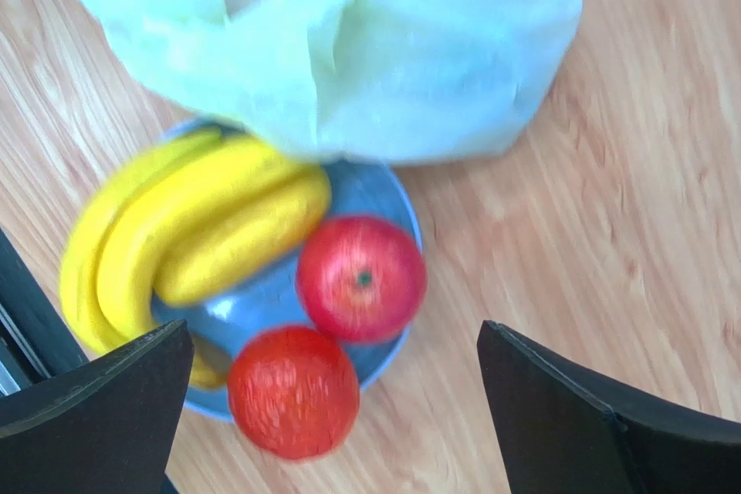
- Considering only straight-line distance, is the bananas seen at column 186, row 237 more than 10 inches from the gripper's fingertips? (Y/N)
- N
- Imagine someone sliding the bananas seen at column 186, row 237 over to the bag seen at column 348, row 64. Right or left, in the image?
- right
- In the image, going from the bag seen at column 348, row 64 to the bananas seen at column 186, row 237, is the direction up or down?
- down
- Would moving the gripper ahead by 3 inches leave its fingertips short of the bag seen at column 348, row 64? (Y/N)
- Y
